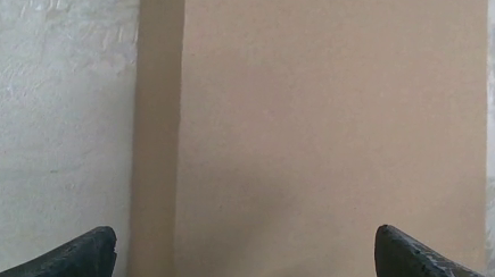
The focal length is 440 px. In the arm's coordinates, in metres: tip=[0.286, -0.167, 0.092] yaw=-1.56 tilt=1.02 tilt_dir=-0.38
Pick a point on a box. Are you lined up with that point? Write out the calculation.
Box: pixel (314, 30)
Where the gripper would land, going straight down: (223, 234)
Gap right in the image ≈ 0.037 m
Gap up in the image ≈ 0.083 m
Image right, in the arm's axes = (cos(yaw), sin(yaw)) = (cos(-1.56), sin(-1.56)) = (0.011, -1.000)
Image up, in the arm's axes = (-sin(yaw), cos(yaw)) = (1.000, 0.011)
Move = gap right × image right + gap up × image up = 0.037 × (0.011, -1.000) + 0.083 × (1.000, 0.011) = (0.083, -0.036) m
Goal = tip + move = (0.286, -0.167) + (0.083, -0.036) = (0.369, -0.203) m
Distance to move = √(0.083² + (-0.036)²) = 0.090 m
Lined up (within 0.02 m)? 0.090 ≥ 0.02, so no
